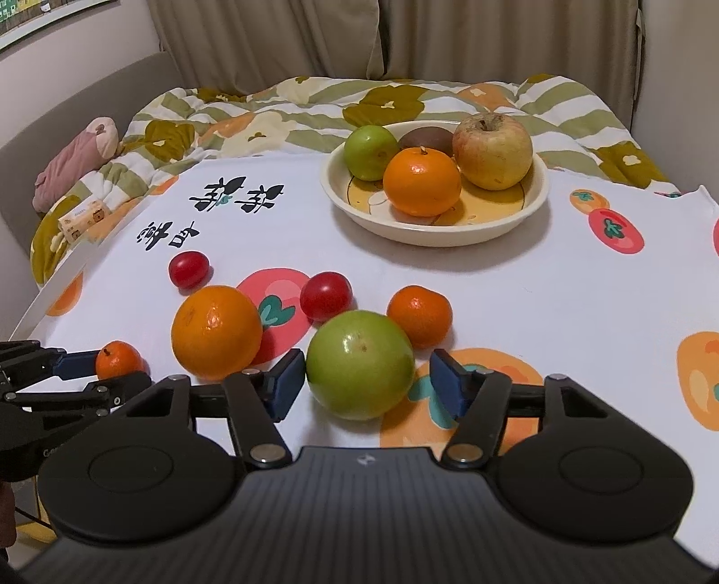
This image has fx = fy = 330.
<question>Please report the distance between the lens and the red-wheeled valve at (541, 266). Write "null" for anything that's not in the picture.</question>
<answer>null</answer>
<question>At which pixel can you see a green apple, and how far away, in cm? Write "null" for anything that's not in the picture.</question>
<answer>(360, 364), 12.4 centimetres</answer>
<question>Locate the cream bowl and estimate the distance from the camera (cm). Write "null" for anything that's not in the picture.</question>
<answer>(432, 234), 21.3 centimetres</answer>
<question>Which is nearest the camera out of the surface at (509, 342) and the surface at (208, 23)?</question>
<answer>The surface at (509, 342).</answer>
